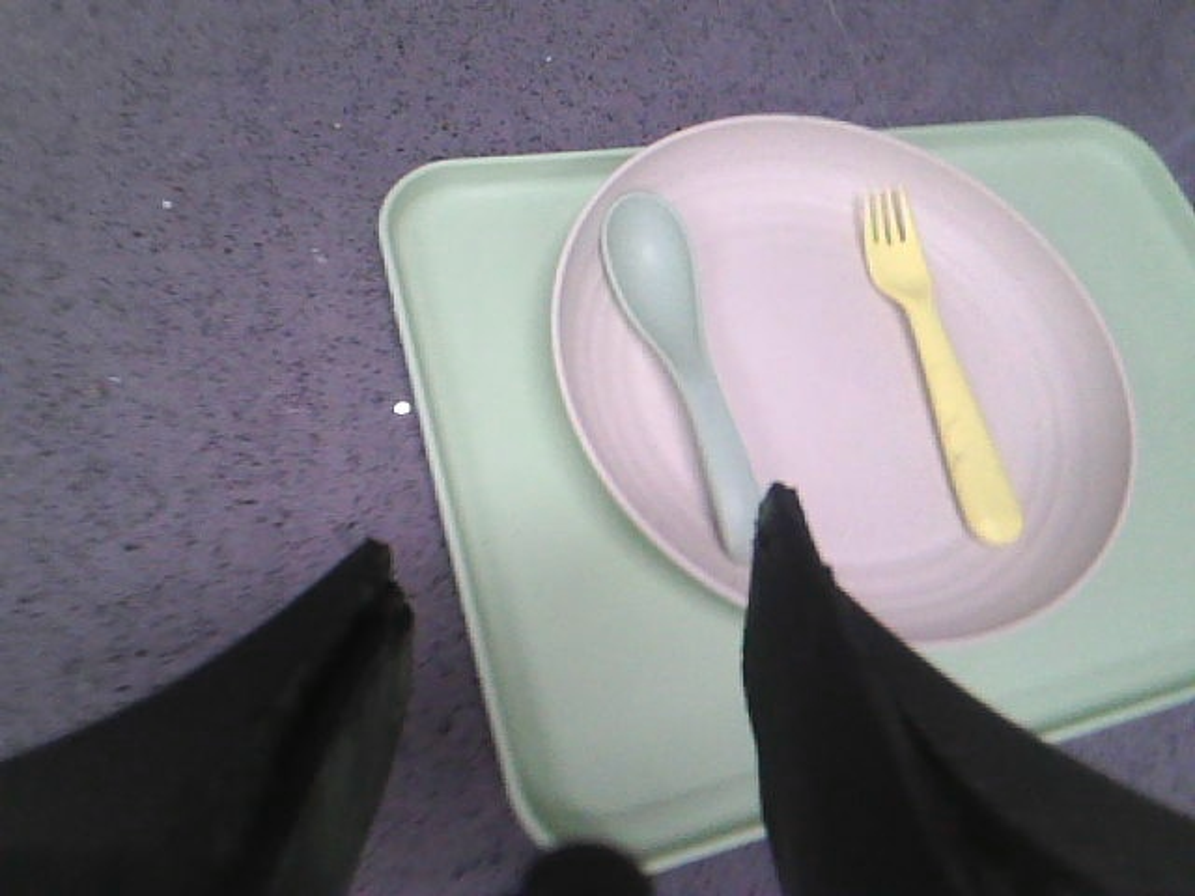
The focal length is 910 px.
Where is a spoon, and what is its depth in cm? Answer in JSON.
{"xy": [645, 243], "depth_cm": 35.4}
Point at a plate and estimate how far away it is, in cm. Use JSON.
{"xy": [811, 353], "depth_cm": 36.9}
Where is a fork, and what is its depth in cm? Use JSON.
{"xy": [899, 269], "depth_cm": 39.2}
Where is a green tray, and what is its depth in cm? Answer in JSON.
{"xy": [607, 654], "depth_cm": 30.2}
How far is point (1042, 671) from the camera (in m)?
0.33
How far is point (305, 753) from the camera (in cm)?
8.3
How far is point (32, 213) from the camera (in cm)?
33.3
